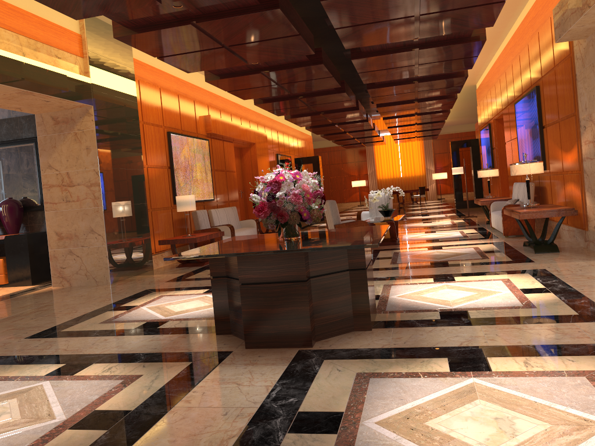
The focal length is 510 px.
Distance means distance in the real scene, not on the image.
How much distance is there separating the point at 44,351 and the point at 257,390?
2325 mm

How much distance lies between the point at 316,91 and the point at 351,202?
2018 centimetres

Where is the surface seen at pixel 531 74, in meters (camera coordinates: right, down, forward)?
(4.21, -2.30, 9.24)

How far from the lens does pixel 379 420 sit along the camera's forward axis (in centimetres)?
251

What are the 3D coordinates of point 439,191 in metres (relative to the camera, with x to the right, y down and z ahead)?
(8.33, -0.62, 30.19)

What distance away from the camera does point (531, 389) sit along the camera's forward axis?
2.69 meters

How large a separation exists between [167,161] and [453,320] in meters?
7.35

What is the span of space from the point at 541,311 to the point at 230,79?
676 cm

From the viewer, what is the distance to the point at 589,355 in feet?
10.2

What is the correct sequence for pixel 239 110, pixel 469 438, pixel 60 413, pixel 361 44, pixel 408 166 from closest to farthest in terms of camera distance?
pixel 469 438 < pixel 60 413 < pixel 361 44 < pixel 239 110 < pixel 408 166

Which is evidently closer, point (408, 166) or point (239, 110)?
point (239, 110)

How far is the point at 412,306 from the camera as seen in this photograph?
4738mm

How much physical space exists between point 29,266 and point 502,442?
825cm

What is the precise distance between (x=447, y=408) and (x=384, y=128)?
1030 inches

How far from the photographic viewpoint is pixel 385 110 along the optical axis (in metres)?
14.8

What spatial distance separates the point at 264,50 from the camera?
7.61 meters

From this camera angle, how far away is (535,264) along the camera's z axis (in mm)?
6285

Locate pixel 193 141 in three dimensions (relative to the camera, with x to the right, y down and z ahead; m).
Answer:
(-2.29, -1.34, 11.30)

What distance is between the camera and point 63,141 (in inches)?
314

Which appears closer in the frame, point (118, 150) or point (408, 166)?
point (118, 150)

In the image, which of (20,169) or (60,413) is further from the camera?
(20,169)

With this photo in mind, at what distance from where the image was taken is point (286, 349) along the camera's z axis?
378cm

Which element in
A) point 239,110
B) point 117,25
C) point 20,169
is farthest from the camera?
point 239,110
